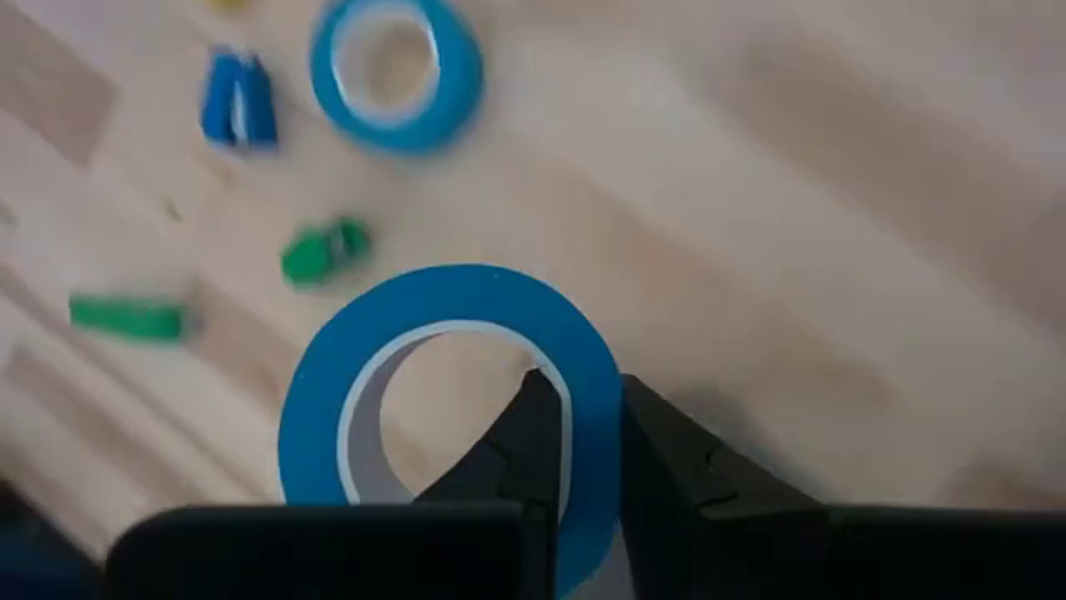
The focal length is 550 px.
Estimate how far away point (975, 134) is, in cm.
18.4
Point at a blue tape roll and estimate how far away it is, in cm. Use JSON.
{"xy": [417, 134], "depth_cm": 20.6}
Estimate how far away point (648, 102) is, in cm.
20.6
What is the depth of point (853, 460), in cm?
20.9
